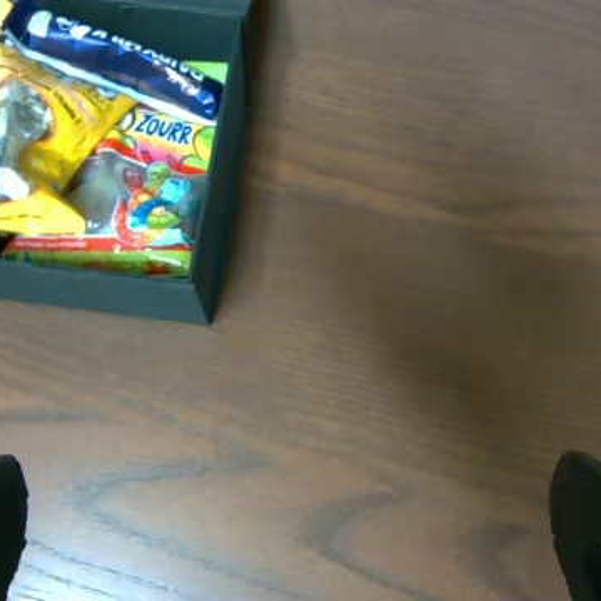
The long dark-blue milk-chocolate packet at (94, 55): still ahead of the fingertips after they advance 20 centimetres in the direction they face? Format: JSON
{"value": true}
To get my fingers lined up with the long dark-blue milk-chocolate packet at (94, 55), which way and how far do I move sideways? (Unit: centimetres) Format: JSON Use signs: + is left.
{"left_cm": 11.8}
